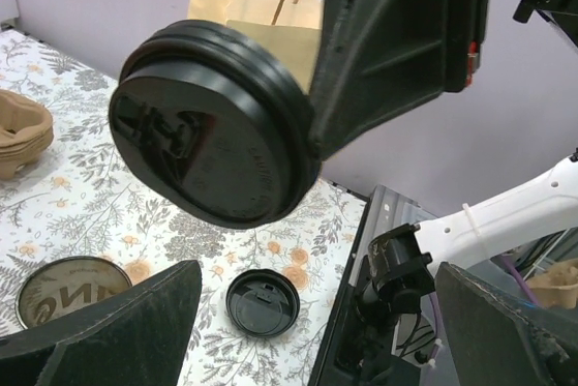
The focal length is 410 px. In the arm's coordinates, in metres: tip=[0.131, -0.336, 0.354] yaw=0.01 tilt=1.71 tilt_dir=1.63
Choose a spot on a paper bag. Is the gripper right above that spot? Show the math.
Paper bag: at (221, 1)
Going straight down, the gripper lands: below the image
Gap right in the image ~ -0.107 m
Gap up in the image ~ 0.410 m
Image right, in the arm's axes = (cos(yaw), sin(yaw)) = (cos(0.01), sin(0.01)) = (1.000, 0.010)
Image up, in the arm's axes = (-sin(yaw), cos(yaw)) = (-0.010, 1.000)
Move = gap right * image right + gap up * image up = -0.107 * (1.000, 0.010) + 0.410 * (-0.010, 1.000) = (-0.111, 0.409) m
Target = tip + move = (0.131, -0.336) + (-0.111, 0.409) = (0.020, 0.073) m
Distance to move = sqrt((-0.111)**2 + 0.409**2) = 0.424 m
Lined up (within 0.02 m)? 0.424 >= 0.02, so no
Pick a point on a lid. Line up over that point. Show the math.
Lid: at (263, 301)
Going straight down, the gripper lands: below the image
Gap right in the image ~ 0.038 m
Gap up in the image ~ 0.217 m
Image right, in the arm's axes = (cos(yaw), sin(yaw)) = (cos(0.01), sin(0.01)) = (1.000, 0.010)
Image up, in the arm's axes = (-sin(yaw), cos(yaw)) = (-0.010, 1.000)
Move = gap right * image right + gap up * image up = 0.038 * (1.000, 0.010) + 0.217 * (-0.010, 1.000) = (0.036, 0.217) m
Target = tip + move = (0.131, -0.336) + (0.036, 0.217) = (0.167, -0.119) m
Distance to move = sqrt(0.036**2 + 0.217**2) = 0.220 m
Lined up already (within 0.02 m)? 0.220 >= 0.02, so no
